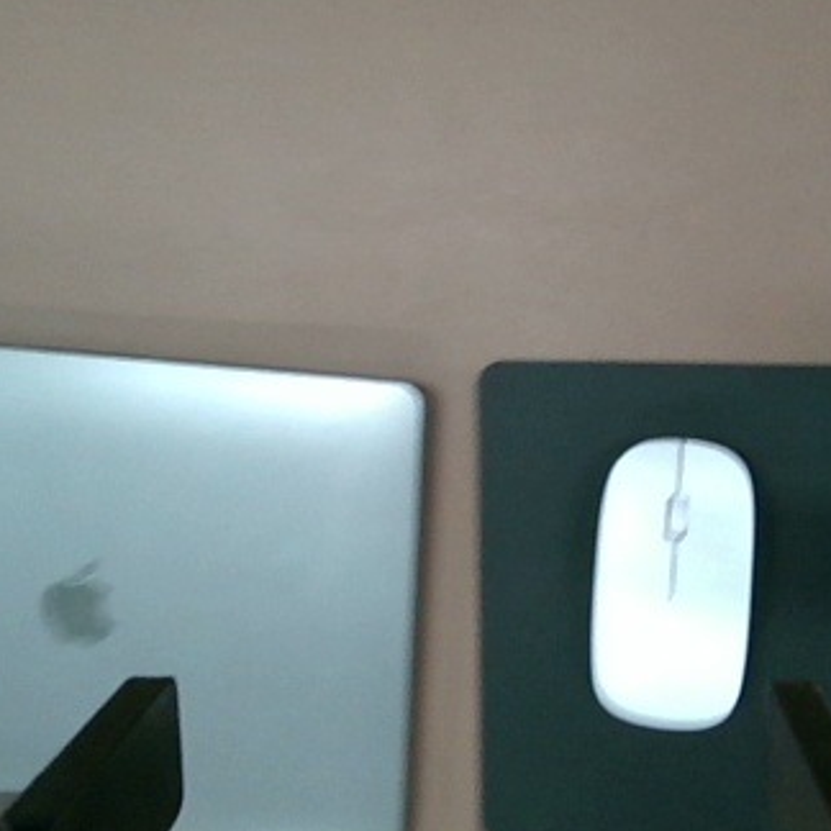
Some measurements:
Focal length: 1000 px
1. The closed laptop at x=91, y=591 sits on which side of the fingers, left or right?
left
2. Give the along-axis distance from the fingertip plane to the closed laptop at x=91, y=591. Roughly is fine. Spell it out.
twenty-six centimetres
